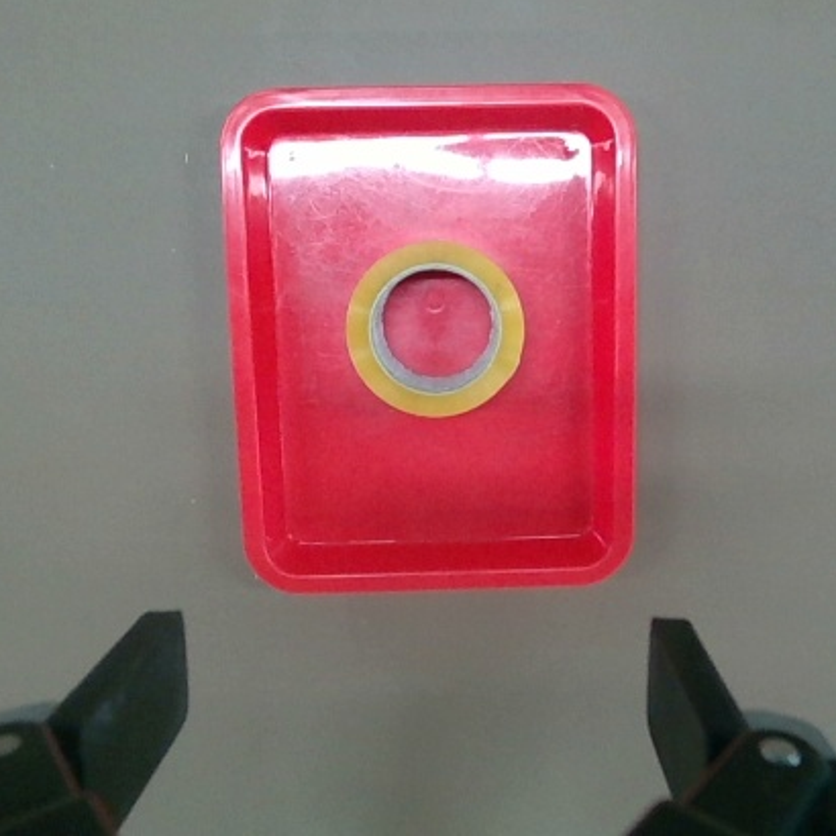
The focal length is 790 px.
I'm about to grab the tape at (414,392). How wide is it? 11 centimeters.
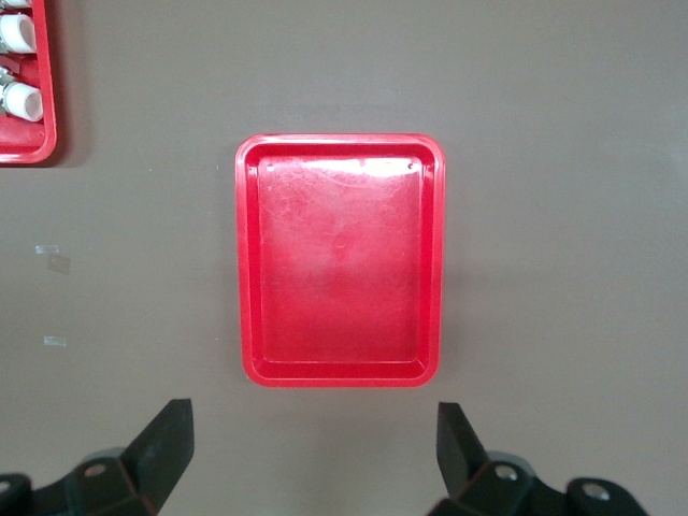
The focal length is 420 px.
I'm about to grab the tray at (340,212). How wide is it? 26 centimeters.
